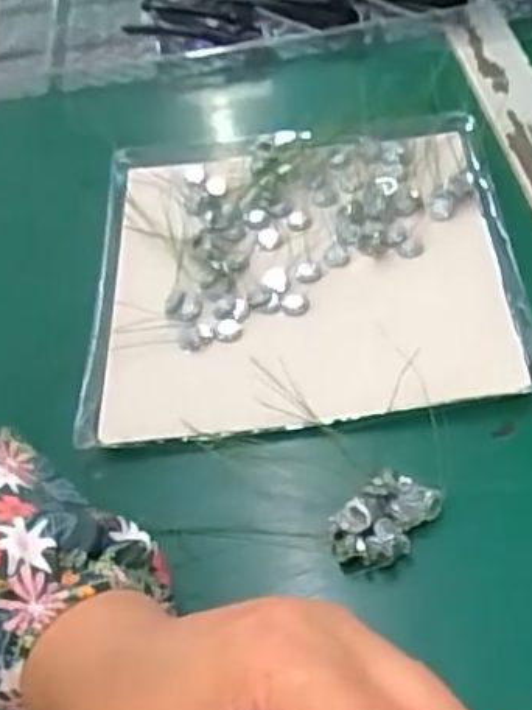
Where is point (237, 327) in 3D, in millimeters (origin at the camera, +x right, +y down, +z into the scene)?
(-13, -13, 418)

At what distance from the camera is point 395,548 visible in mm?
324

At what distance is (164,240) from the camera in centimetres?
45.8

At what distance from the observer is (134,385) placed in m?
0.395

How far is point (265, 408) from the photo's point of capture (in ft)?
1.213

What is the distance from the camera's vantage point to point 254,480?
1.232 feet

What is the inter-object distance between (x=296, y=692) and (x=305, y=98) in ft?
1.428

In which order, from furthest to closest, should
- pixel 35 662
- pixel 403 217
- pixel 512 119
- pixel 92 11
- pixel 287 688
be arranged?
pixel 92 11 > pixel 512 119 > pixel 403 217 > pixel 35 662 > pixel 287 688

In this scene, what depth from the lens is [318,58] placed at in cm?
57.4

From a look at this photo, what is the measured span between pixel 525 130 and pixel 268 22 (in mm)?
194

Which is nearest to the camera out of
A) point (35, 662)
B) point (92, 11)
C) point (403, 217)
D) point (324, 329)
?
point (35, 662)

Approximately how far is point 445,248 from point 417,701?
27.6 cm

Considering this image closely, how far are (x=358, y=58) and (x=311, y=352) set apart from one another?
26.3cm

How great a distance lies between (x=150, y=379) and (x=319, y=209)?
139 mm

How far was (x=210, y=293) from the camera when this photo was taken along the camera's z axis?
1.417 ft

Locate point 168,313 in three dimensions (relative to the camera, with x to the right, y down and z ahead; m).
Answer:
(-0.046, -0.020, 0.427)

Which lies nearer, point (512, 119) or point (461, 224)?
point (461, 224)

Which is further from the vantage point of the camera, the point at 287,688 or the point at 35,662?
the point at 35,662

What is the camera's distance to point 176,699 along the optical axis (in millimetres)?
200

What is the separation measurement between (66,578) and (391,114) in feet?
1.103

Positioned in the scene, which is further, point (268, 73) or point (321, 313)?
point (268, 73)

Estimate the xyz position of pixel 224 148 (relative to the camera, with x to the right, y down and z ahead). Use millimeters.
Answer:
(-23, -119, 511)

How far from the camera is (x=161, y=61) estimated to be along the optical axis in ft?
1.879
